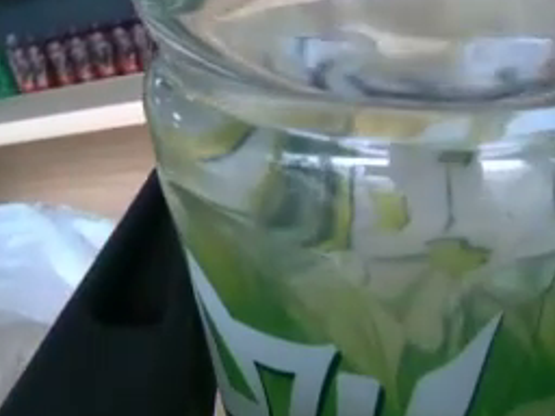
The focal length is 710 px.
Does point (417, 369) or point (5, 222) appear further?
point (5, 222)

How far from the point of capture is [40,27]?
2.129 meters

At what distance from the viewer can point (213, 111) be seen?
7.3cm

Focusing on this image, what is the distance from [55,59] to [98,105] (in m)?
1.570

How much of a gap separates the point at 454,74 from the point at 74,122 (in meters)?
0.531

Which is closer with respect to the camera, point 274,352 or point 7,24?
point 274,352

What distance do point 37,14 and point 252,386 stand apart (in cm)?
221.8

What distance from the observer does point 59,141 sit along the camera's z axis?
690 millimetres

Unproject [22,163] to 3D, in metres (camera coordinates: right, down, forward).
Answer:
(-0.245, -0.045, 0.723)

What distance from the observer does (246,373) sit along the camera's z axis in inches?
3.37

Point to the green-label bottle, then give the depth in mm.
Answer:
[432,180], 67 mm

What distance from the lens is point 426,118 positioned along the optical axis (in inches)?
2.59

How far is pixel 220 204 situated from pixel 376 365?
0.024 meters

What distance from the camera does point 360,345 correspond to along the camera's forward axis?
77 millimetres

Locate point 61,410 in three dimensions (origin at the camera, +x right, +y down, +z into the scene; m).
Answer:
(-0.020, 0.019, 0.073)

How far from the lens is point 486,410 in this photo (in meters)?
0.083

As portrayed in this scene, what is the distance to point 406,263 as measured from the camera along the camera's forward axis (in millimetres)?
71

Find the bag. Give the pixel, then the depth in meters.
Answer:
(20, 267), 0.471 meters

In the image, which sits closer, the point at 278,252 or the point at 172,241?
the point at 278,252
